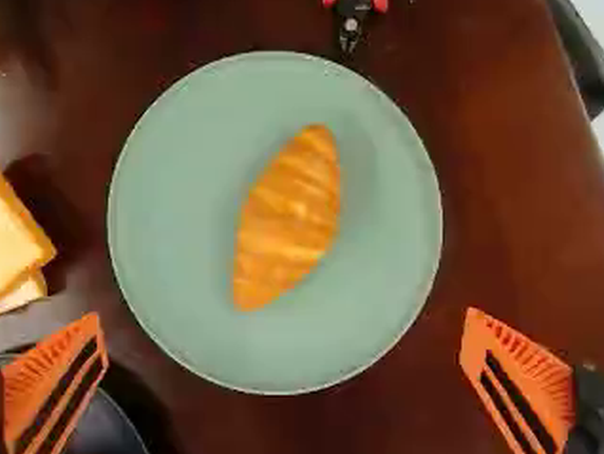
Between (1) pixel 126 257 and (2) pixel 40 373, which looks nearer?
(2) pixel 40 373

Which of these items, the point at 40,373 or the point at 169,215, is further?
the point at 169,215

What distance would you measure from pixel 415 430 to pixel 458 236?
0.492 feet

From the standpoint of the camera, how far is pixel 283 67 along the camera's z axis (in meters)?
0.333

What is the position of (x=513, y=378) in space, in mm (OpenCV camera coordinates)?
(67, 48, 146)

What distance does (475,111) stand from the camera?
32.9 centimetres

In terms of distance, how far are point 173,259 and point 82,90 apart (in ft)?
0.540

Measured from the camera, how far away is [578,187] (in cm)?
32.1

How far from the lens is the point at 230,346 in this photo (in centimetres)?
35.6

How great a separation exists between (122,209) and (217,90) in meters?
0.121

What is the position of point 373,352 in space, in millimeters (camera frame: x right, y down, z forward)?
(52, 92, 332)

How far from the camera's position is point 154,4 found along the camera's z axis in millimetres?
363

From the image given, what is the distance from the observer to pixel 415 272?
1.075 ft

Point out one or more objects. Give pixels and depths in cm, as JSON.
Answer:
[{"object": "orange croissant", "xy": [287, 217], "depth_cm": 30.5}, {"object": "green plate", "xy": [179, 308], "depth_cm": 36.1}]

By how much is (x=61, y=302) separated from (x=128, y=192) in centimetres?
12.3

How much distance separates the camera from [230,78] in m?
0.341

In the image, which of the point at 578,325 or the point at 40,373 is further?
the point at 578,325

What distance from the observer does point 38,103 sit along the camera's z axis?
384mm
